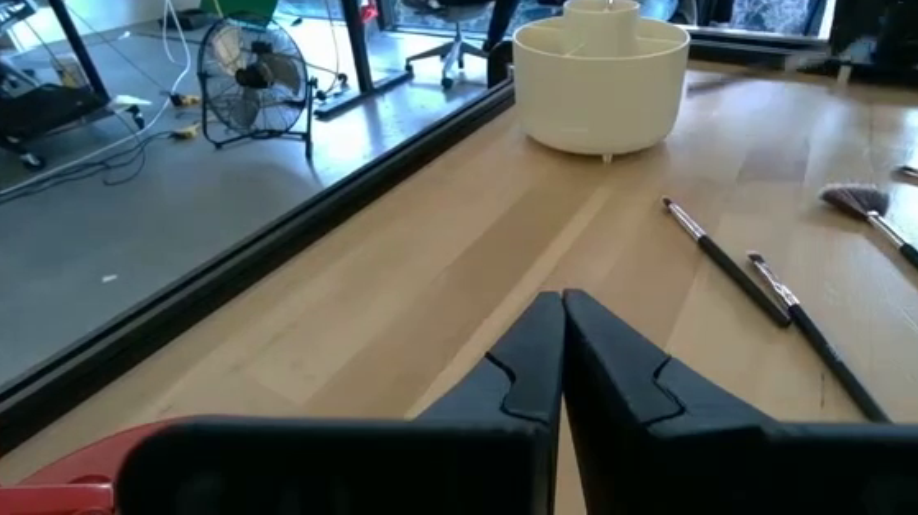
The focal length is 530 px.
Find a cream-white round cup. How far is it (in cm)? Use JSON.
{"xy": [600, 81], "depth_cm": 40.6}
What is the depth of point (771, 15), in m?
2.687
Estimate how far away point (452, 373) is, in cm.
26.8
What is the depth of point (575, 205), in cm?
39.7
